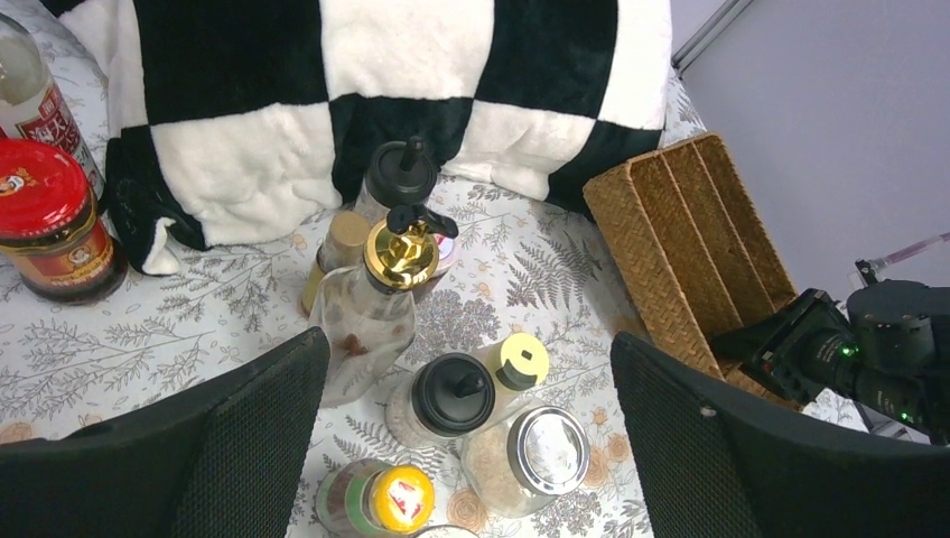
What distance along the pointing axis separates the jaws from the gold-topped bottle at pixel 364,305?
6.6 centimetres
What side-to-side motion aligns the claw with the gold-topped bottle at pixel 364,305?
Left: 5.6 centimetres
